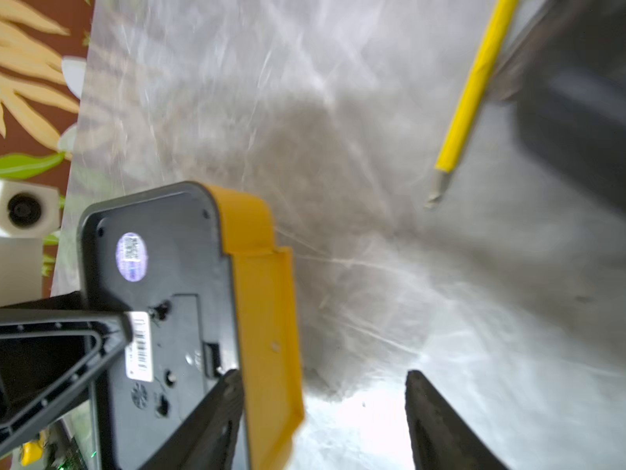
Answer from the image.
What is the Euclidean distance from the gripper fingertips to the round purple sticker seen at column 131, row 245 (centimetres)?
11.9 cm.
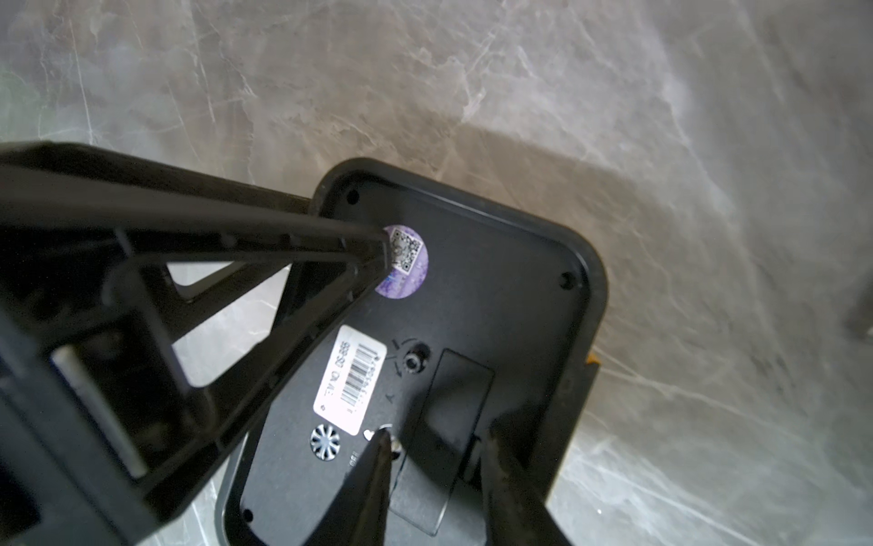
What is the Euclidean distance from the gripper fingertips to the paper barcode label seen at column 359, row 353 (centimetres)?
3.8 cm.
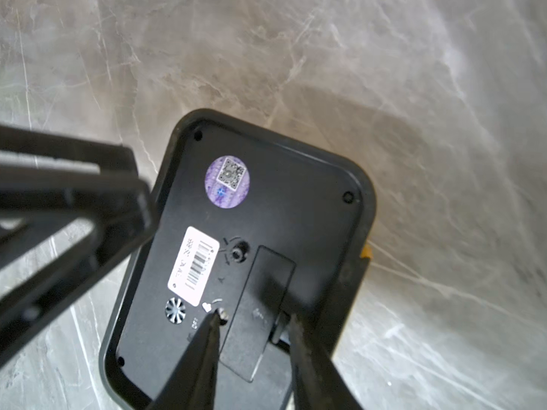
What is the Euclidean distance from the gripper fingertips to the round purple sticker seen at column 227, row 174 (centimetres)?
6.1 cm.
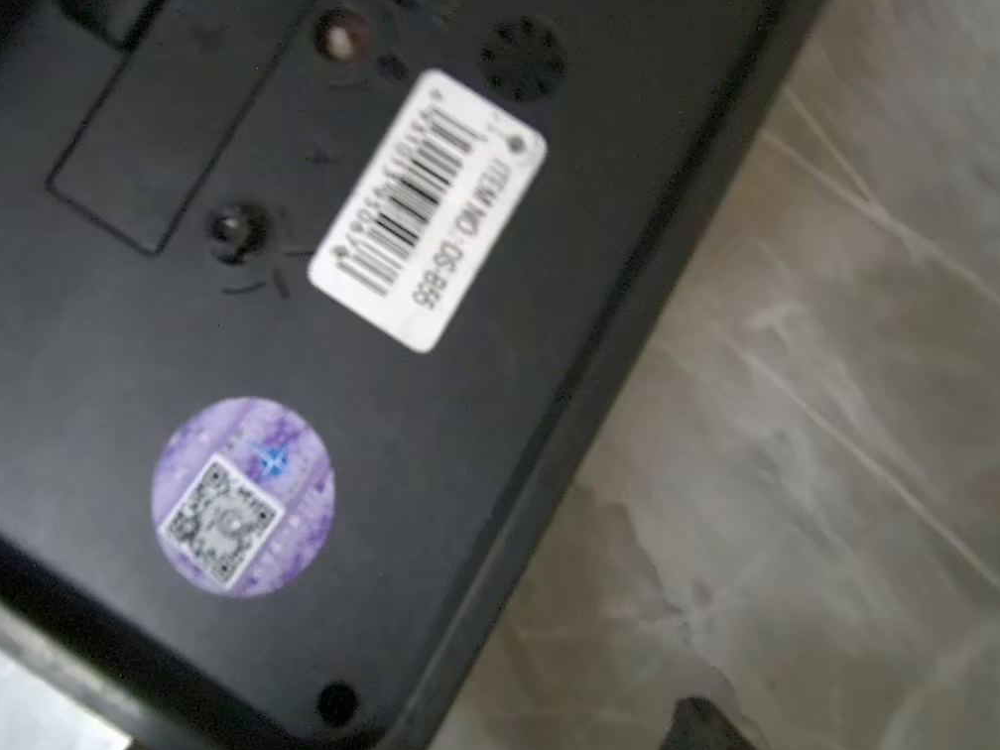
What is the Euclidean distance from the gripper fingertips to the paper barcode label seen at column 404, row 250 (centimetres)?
6.4 cm.
